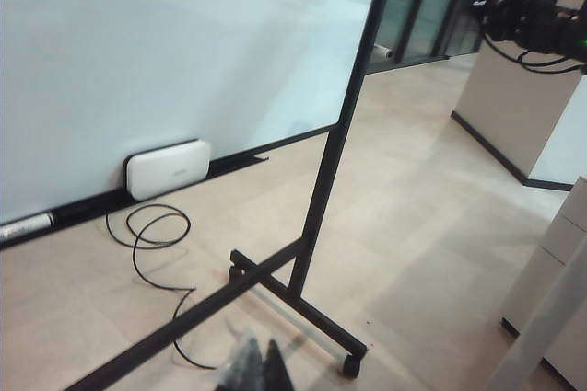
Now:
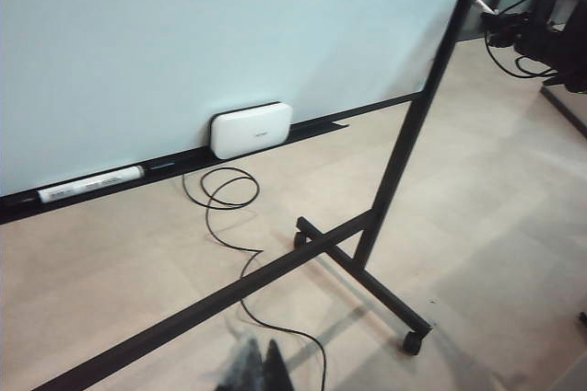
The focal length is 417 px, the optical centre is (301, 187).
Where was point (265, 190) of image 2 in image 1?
[197, 225]
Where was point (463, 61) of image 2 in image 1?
[381, 90]
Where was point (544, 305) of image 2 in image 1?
[469, 314]
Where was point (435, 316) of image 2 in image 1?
[371, 336]
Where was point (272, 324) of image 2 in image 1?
[210, 365]
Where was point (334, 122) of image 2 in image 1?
[255, 156]
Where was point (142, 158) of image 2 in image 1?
[52, 205]
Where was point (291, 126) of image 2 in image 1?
[210, 162]
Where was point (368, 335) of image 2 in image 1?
[308, 364]
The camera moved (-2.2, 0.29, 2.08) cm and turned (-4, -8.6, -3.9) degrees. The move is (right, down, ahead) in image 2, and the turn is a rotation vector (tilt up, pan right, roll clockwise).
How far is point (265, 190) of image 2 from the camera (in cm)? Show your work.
Match in image 1: (197, 225)
Lens distortion: small
With the camera's turn undone = (197, 225) rotated by (4, 8.6, 3.9) degrees = (260, 190)
Parallax in x = 260 - 265 = -5 px, too small to triangulate
Depth by eye: about 165.4 cm
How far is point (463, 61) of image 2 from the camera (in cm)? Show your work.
Match in image 1: (381, 90)
Lens distortion: small
With the camera's turn undone = (381, 90) rotated by (4, 8.6, 3.9) degrees = (459, 62)
Parallax in x = 459 - 463 = -4 px, too small to triangulate
Depth by eye: about 359.8 cm
